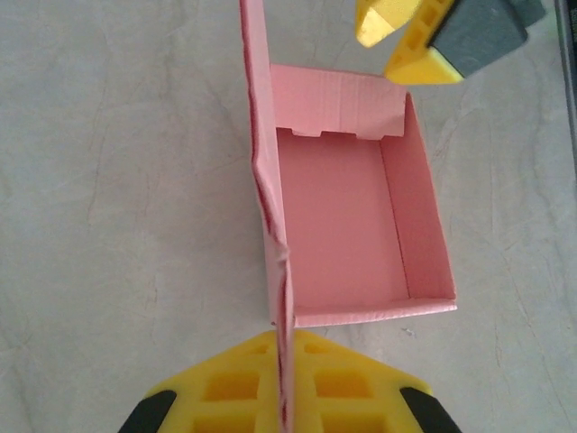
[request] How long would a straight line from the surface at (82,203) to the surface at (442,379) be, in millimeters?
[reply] Straight line: 258 millimeters.
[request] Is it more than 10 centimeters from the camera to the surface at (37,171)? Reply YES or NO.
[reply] YES
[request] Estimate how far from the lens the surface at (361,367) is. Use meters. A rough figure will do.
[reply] It's about 0.07 meters away.
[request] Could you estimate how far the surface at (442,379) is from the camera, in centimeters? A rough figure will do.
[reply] The camera is 24 centimeters from the surface at (442,379).
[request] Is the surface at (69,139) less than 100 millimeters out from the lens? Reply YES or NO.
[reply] NO
